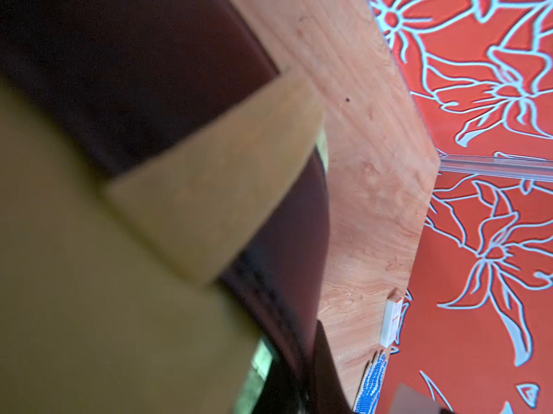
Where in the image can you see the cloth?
(53,287)

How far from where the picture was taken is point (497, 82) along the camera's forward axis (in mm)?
324

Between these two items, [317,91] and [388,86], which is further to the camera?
[388,86]

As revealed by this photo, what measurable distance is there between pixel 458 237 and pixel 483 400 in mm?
336

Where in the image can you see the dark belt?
(124, 71)

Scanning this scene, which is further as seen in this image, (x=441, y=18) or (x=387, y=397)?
(x=387, y=397)

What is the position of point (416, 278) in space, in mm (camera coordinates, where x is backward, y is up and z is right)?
(-617, -186, 393)

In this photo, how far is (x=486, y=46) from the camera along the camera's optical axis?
27.9 cm

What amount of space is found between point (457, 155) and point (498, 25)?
0.397 metres

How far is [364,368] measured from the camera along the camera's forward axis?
1.497 feet

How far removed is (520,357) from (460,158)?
44.3cm

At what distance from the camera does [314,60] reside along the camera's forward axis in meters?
0.218

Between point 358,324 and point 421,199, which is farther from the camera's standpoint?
point 421,199

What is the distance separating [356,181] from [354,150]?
1.59 inches

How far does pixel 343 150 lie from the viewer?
277 millimetres

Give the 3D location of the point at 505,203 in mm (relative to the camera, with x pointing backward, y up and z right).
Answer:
(-516, 7, 560)

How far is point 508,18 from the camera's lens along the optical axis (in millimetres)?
239

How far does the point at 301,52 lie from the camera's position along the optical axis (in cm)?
20.7

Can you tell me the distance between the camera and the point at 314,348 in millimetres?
77
